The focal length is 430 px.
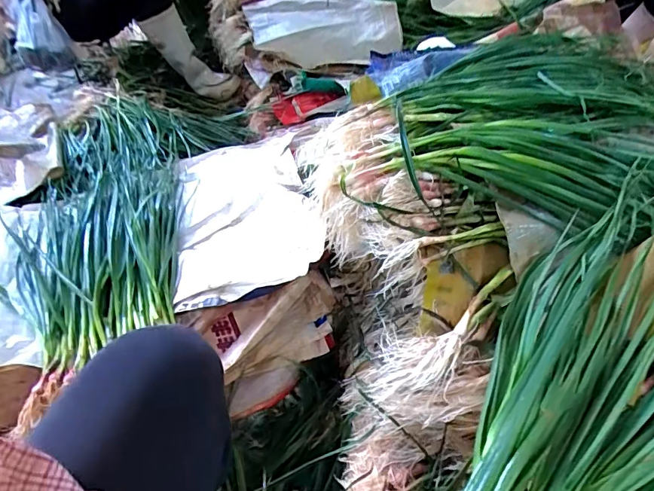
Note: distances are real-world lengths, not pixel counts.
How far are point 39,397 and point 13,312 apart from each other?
194 mm

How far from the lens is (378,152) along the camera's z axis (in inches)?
23.82

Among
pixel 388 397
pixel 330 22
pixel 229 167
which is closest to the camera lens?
pixel 388 397

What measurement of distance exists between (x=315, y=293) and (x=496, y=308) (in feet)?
0.932

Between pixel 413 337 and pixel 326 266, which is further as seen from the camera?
pixel 326 266

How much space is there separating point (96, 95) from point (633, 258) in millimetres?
1194

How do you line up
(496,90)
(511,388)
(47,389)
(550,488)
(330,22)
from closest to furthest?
(550,488), (511,388), (47,389), (496,90), (330,22)

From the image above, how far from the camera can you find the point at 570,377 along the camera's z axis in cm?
37.9

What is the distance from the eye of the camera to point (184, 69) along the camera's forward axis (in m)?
1.378

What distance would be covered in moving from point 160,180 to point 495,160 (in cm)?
67.7

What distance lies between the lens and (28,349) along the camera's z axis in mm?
659

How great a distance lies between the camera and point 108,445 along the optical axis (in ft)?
1.192

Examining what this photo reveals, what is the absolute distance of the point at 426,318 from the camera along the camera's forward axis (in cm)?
53.5

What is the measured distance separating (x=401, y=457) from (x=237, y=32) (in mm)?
1311

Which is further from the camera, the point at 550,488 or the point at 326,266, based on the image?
the point at 326,266

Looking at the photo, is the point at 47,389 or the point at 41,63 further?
the point at 41,63

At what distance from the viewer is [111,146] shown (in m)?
1.046

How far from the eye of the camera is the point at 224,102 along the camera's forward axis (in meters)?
1.435

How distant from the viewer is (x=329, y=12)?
1.554m

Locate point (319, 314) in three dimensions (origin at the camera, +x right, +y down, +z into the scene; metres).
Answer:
(-0.011, 0.108, 0.681)

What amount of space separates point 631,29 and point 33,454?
2.399 meters

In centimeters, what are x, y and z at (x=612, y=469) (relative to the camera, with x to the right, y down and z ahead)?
(21.2, 16.6, 32.1)

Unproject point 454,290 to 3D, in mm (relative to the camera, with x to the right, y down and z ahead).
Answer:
(161, 57, 546)
